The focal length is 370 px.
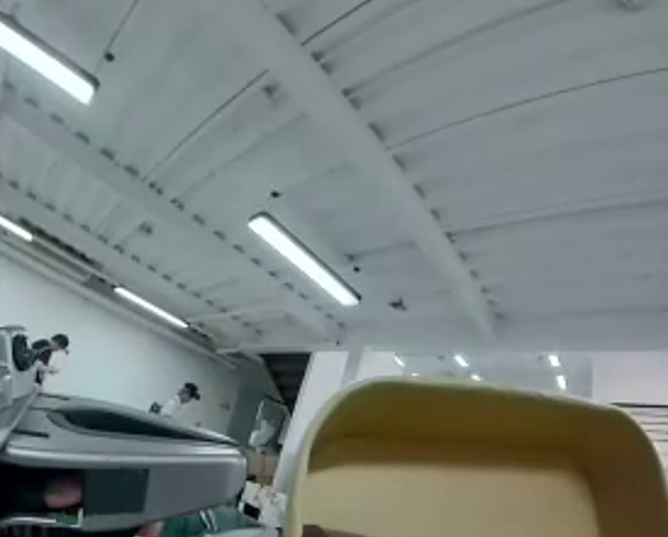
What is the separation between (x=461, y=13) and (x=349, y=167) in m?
1.26

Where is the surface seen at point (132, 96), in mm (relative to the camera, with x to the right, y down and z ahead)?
(-1388, -1288, 2372)

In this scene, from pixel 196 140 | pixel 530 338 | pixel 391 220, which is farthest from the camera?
pixel 530 338

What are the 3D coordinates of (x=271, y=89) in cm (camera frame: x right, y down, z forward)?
(-37.0, -115.0, 228.2)

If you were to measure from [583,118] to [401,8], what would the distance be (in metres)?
1.25

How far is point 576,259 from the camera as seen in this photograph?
3.10 meters

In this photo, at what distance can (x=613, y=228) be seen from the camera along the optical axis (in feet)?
8.88

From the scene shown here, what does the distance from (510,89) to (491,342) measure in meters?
2.77

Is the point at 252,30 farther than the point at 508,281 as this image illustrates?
No

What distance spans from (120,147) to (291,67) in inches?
64.82

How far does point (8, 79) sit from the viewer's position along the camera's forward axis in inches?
85.34

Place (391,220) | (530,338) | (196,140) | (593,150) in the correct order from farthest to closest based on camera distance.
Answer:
1. (530,338)
2. (391,220)
3. (196,140)
4. (593,150)

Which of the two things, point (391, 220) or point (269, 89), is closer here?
point (269, 89)

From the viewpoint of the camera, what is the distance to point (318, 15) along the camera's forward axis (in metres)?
1.88

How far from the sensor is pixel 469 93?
213.5 cm

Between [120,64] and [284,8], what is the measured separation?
117.0cm

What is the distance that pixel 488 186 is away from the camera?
2680 mm

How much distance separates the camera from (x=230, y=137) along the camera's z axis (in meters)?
2.65

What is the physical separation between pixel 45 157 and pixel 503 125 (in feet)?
12.43

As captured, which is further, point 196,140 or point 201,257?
point 201,257

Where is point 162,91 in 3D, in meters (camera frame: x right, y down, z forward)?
(-1.142, -1.265, 2.341)

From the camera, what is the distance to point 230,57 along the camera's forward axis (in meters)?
2.11

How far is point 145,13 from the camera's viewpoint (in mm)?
1848
